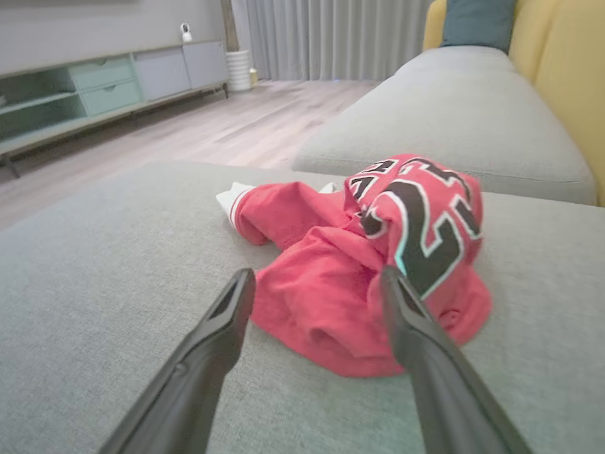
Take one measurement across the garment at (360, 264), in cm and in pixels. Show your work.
Real size: about 13.2 cm
Endpoints: (346, 179), (380, 375)
Size in pixels = sqrt((380 - 346)^2 + (375 - 179)^2) = 199 px
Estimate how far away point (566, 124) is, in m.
0.733
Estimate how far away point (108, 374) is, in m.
0.203
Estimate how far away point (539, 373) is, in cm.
17.1
